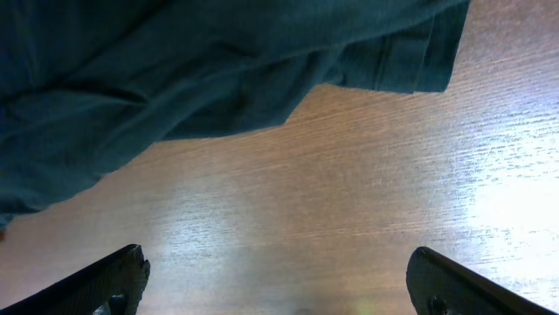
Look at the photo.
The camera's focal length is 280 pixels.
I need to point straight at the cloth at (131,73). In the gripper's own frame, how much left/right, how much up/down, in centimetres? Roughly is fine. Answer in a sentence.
The in-plane displacement from the gripper axis to the cloth at (131,73) amounts to 12 cm to the left and 4 cm up.
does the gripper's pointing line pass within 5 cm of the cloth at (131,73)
no
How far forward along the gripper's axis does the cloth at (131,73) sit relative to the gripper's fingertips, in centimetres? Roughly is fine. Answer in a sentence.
The along-axis distance from the fingertips to the cloth at (131,73) works out to 16 cm.
